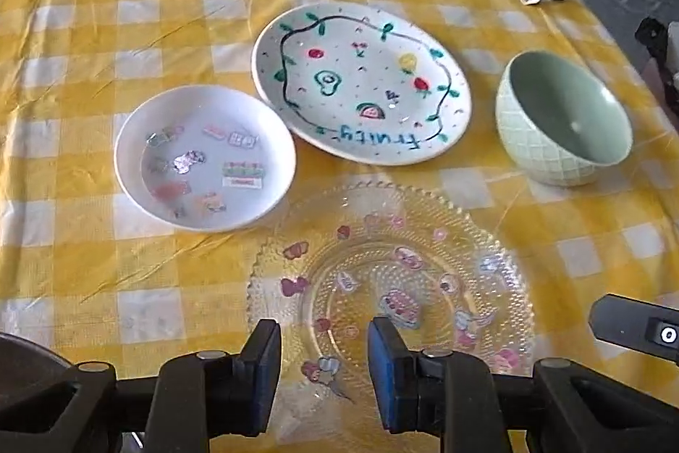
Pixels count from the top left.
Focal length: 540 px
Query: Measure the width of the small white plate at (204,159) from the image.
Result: 10.0 cm
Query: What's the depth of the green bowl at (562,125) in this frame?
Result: 36.5 cm
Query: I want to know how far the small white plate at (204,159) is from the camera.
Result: 29.7 cm
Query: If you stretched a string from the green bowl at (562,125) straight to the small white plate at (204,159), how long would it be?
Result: 25.1 cm
